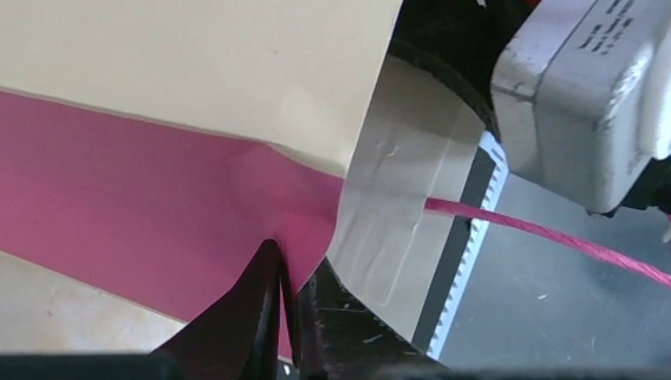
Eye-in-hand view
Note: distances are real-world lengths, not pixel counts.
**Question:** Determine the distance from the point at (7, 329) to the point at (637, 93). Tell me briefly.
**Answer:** Best guess: 11.5 in.

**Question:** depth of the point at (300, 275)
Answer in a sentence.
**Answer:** I'd estimate 4.6 in.

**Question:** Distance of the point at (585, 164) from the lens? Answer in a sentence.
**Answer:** I'd say 4.7 in.

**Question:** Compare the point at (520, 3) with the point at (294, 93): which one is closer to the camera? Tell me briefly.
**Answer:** The point at (294, 93), I think.

